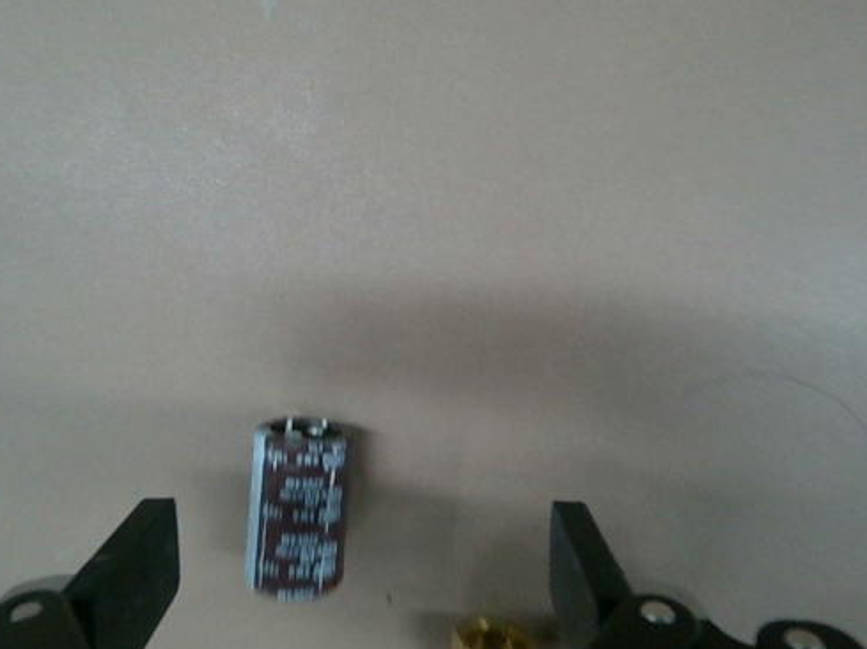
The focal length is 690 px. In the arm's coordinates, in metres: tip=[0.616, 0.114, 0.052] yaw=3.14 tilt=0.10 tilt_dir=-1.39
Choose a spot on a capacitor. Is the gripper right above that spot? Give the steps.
Capacitor: pixel (300, 467)
Going straight down, the gripper lands at: (377, 480)
Gap right in the picture ~ -0.020 m
Gap up in the picture ~ 0.011 m
Picture right, in the arm's axes = (cos(yaw), sin(yaw)) = (cos(3.14), sin(3.14)) = (-1.000, 0.002)
Picture up, in the arm's axes = (-sin(yaw), cos(yaw)) = (-0.002, -1.000)
Move = gap right * picture right + gap up * picture up = -0.020 * (-1.000, 0.002) + 0.011 * (-0.002, -1.000) = (0.020, -0.011) m
Goal = tip + move = (0.616, 0.114) + (0.020, -0.011) = (0.636, 0.103) m
Distance to move = sqrt(0.020**2 + (-0.011)**2) = 0.023 m
Lined up (within 0.02 m)? 0.023 >= 0.02, so no
